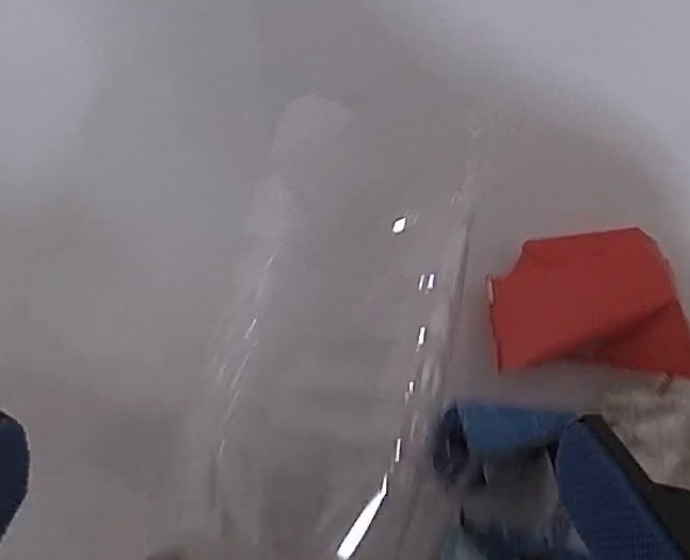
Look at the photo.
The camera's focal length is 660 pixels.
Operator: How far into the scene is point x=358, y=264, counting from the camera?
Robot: ~20.7 cm
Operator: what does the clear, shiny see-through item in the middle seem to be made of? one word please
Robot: plastic
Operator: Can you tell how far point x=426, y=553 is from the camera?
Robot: ~17.3 cm
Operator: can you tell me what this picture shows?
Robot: a clear plastic item lies on a pale surface next to a red folded piece and some blue and whitish items, with dark blue gripper fingers at the edges.
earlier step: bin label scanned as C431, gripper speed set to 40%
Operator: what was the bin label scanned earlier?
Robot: it was C431
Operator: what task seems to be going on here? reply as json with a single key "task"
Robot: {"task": "picking up or sorting loose scraps and packaging"}
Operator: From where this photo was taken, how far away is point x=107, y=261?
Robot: ~20.4 cm
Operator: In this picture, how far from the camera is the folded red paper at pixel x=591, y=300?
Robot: ~18.0 cm
